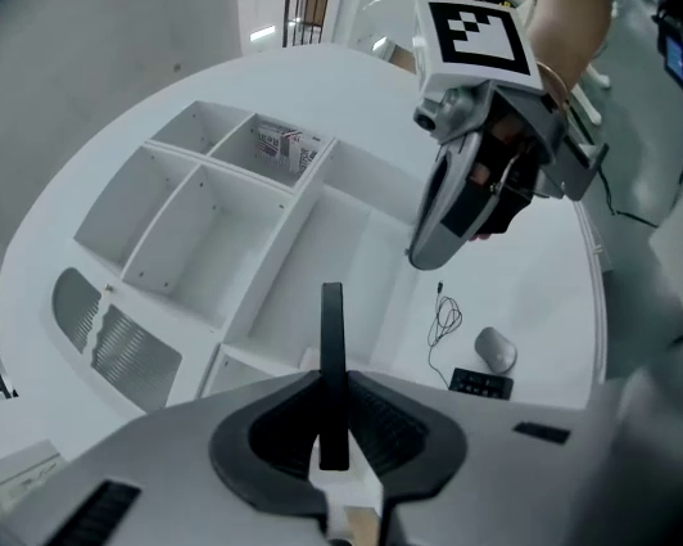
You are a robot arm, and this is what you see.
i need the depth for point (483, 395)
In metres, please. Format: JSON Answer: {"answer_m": 0.276}
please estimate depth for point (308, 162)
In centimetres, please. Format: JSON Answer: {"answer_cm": 66.6}
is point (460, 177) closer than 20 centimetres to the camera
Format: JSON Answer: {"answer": true}
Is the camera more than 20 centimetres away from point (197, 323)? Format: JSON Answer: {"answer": true}
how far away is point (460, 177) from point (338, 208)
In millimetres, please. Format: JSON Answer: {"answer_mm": 774}
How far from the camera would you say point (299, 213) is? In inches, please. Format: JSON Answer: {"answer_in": 23.4}
